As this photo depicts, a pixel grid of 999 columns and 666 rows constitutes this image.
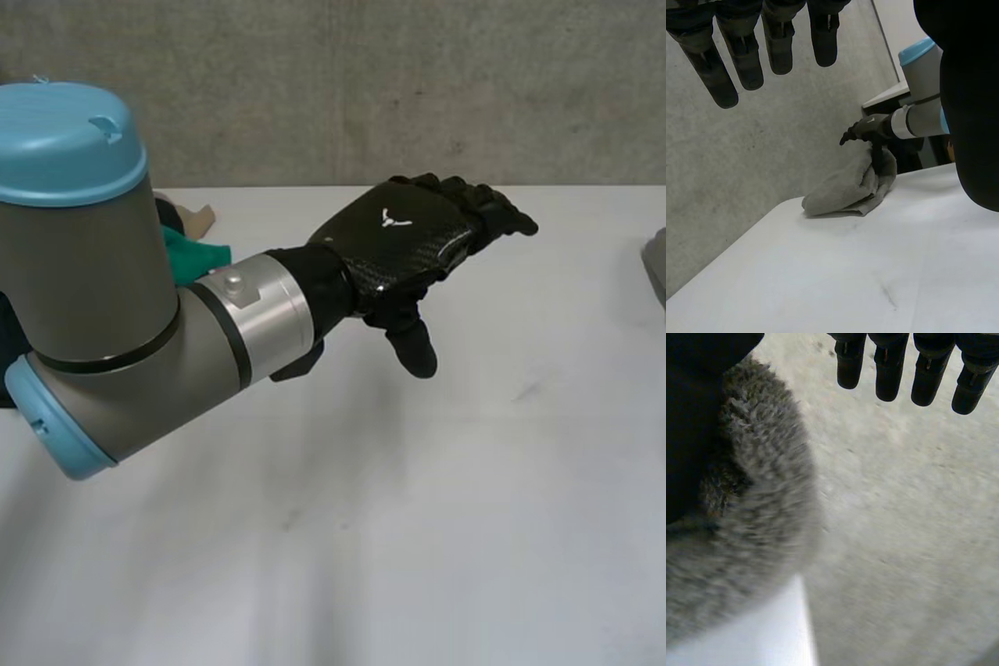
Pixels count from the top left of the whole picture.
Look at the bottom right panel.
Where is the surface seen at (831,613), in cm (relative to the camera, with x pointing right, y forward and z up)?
(-0.1, 67.4, -28.1)

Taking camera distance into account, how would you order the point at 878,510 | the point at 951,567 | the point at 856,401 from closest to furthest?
1. the point at 856,401
2. the point at 878,510
3. the point at 951,567

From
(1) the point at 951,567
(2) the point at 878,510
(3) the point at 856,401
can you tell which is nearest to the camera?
(3) the point at 856,401

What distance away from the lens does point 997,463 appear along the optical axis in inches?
23.78

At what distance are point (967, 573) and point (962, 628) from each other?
209mm

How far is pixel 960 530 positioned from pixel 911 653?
0.419 meters

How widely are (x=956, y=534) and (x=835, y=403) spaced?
429 mm

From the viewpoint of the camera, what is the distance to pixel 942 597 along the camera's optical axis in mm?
734

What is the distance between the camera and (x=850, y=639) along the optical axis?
0.724 meters

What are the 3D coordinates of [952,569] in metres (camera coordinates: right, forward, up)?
(0.311, 0.699, -0.180)

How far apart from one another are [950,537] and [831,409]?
0.421 m

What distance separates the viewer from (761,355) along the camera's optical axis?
437 millimetres

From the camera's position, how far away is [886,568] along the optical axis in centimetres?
65.4

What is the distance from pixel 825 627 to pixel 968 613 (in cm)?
42.3

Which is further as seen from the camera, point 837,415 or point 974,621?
point 974,621

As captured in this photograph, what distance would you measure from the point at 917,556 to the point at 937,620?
250mm

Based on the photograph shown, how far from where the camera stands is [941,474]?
0.586 meters

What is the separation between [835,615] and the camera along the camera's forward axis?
678 millimetres

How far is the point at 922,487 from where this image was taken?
0.588 metres

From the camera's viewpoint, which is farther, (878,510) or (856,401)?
(878,510)

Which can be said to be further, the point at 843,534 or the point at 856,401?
the point at 843,534

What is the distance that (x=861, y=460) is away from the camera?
537mm

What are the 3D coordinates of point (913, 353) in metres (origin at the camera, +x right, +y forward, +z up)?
(0.145, 0.480, 0.261)
